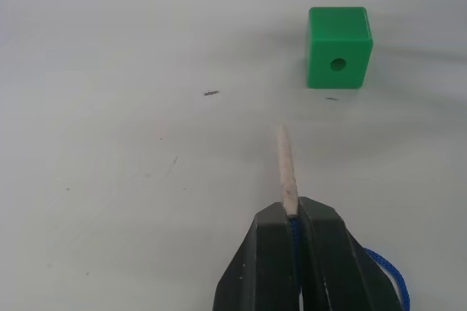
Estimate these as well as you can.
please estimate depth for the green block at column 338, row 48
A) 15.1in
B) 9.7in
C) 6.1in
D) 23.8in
C

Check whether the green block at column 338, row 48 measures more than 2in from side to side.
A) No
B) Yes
A

